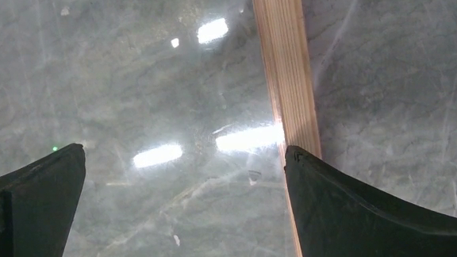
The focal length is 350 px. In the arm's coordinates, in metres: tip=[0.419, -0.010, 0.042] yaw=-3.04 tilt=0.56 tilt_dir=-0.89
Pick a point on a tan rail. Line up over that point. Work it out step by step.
Tan rail: pixel (278, 24)
Where the gripper would land: (208, 118)
Error right in the picture ≈ 0.032 m
Error up in the picture ≈ 0.052 m
Picture right, in the arm's axes = (cos(yaw), sin(yaw)) = (cos(-3.04), sin(-3.04)) = (-0.995, -0.101)
Picture up, in the arm's axes = (-sin(yaw), cos(yaw)) = (0.101, -0.995)
Move = error right · picture right + error up · picture up = 0.032 · (-0.995, -0.101) + 0.052 · (0.101, -0.995) = (-0.027, -0.055) m
Goal = tip + move = (0.419, -0.010) + (-0.027, -0.055) = (0.392, -0.065) m
Distance to move = √((-0.027)² + (-0.055)²) = 0.061 m
Lined up before moving (within 0.02 m)? 0.061 ≥ 0.02, so no
